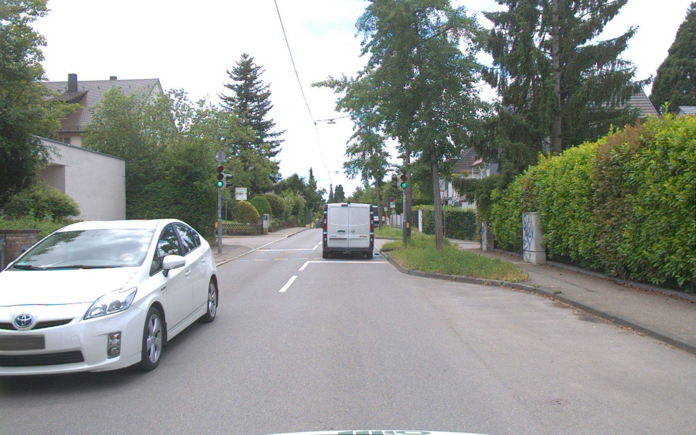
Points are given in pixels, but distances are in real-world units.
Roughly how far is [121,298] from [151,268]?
0.61 metres

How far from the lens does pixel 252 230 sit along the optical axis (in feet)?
135

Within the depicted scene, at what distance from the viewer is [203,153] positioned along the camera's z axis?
2639cm

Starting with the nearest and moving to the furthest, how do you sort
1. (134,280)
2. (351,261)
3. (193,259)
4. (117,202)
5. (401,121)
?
(134,280), (193,259), (401,121), (351,261), (117,202)

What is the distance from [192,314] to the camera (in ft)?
23.8

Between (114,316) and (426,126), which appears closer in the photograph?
(114,316)

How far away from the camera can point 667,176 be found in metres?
10.2

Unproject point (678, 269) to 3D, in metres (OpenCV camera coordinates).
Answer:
(5.55, 0.91, 10.01)

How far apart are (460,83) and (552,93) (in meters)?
5.08

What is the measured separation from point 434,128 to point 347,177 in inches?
1052

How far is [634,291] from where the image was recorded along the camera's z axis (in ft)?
35.7

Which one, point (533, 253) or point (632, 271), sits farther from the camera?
point (533, 253)

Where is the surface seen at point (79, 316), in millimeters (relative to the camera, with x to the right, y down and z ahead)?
(-2682, 958, 5736)

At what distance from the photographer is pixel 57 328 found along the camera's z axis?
581cm

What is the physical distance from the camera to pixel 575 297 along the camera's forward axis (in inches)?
407

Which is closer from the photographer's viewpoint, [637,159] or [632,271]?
[637,159]

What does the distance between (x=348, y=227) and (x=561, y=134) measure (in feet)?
32.8

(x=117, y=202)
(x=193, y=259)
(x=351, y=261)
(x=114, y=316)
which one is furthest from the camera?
(x=117, y=202)

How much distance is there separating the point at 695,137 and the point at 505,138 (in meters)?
15.2

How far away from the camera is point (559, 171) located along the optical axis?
15.4 m

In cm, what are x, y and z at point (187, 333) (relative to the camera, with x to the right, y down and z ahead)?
(-219, 150, 770)

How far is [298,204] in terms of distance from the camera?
242 feet

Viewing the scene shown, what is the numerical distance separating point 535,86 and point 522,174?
7321mm
